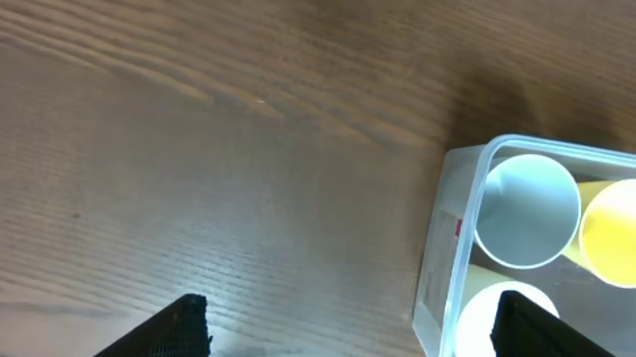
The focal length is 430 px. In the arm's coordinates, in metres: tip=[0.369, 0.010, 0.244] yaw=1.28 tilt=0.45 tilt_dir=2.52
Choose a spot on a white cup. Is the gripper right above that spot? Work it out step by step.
White cup: at (529, 213)
Going straight down, the gripper lands at: (291, 194)
Offset right in the image ≈ 0.179 m
Offset up in the image ≈ -0.010 m
Image right, in the arm's axes = (cos(yaw), sin(yaw)) = (cos(1.28), sin(1.28)) = (0.287, 0.958)
Image up, in the arm's axes = (-sin(yaw), cos(yaw)) = (-0.958, 0.287)
Move = offset right × image right + offset up × image up = 0.179 × (0.287, 0.958) + (-0.010) × (-0.958, 0.287) = (0.061, 0.169) m
Target = tip + move = (0.369, 0.010) + (0.061, 0.169) = (0.430, 0.179) m
Distance to move = √(0.061² + 0.169²) = 0.180 m
Lined up (within 0.02 m)? 0.180 ≥ 0.02, so no
